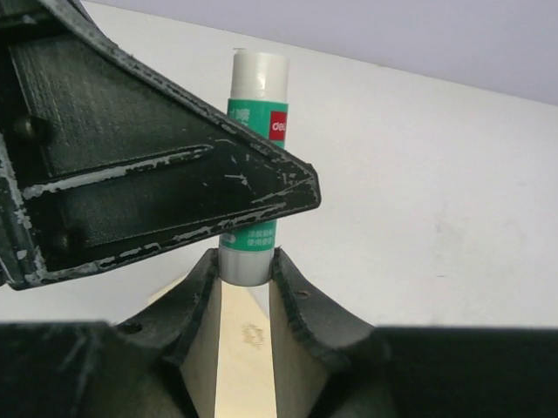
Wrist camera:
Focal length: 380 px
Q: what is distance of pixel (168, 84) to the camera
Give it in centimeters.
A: about 9.7 cm
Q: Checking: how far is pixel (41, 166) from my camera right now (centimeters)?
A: about 8.9 cm
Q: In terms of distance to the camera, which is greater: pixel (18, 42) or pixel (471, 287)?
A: pixel (471, 287)
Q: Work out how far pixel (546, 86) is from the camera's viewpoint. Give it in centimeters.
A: about 66.5 cm
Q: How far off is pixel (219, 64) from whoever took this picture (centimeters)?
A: about 62.7 cm
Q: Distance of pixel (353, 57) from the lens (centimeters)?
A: about 67.3 cm
